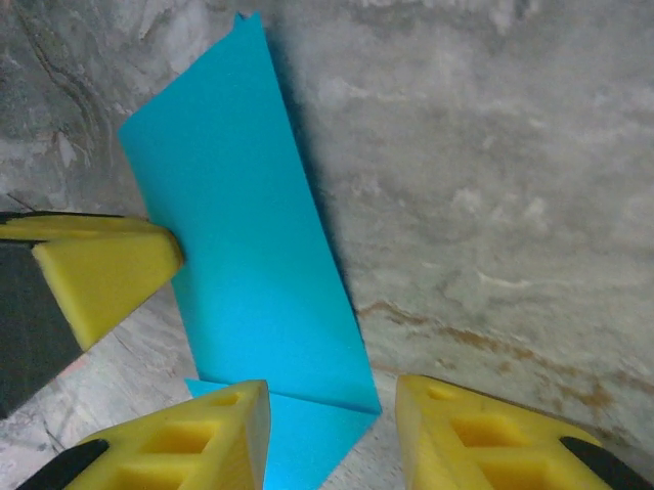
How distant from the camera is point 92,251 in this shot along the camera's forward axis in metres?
0.12

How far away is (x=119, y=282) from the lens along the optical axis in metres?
0.13

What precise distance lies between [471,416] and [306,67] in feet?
0.26

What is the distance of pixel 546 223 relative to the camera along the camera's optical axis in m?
0.07

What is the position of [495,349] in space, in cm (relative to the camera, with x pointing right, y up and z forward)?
(3.3, -2.0, 7.7)

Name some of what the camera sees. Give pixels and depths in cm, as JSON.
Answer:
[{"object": "paper", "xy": [246, 245], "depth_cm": 11.9}]

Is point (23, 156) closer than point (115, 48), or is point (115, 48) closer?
point (115, 48)

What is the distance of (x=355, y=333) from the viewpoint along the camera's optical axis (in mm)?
101

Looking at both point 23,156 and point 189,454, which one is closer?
point 189,454

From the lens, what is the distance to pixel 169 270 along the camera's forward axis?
140 millimetres

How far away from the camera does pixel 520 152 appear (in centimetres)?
6.4

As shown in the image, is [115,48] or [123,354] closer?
[115,48]

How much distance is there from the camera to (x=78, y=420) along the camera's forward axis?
42.2 centimetres

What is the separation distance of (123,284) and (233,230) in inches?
1.65

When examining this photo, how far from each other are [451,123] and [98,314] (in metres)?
0.12

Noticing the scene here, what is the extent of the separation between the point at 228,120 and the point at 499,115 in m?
0.07

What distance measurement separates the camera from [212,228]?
0.422ft

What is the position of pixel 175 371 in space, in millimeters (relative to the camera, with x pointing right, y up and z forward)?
(-73, -62, 193)
